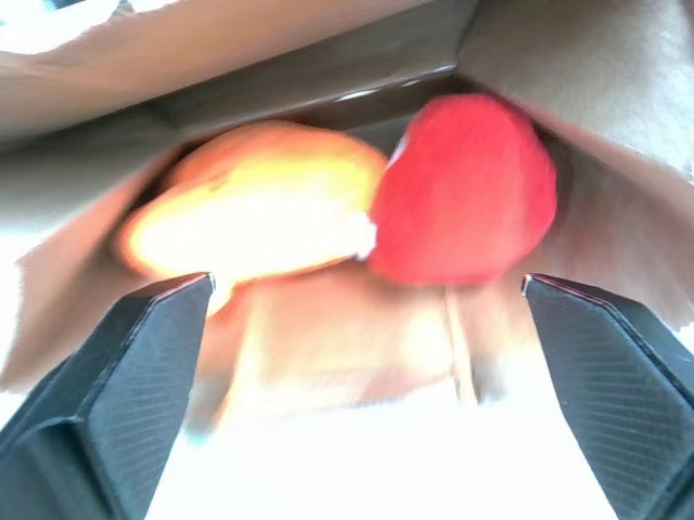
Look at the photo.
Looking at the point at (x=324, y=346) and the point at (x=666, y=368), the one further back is the point at (x=324, y=346).
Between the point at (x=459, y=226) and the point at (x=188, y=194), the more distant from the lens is the point at (x=188, y=194).
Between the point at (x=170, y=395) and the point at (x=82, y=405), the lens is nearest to the point at (x=82, y=405).
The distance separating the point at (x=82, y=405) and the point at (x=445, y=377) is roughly 0.113m.
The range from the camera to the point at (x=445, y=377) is 0.143m.
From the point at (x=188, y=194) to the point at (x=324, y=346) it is 0.078m.
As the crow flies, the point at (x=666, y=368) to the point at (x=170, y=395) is 0.080m.
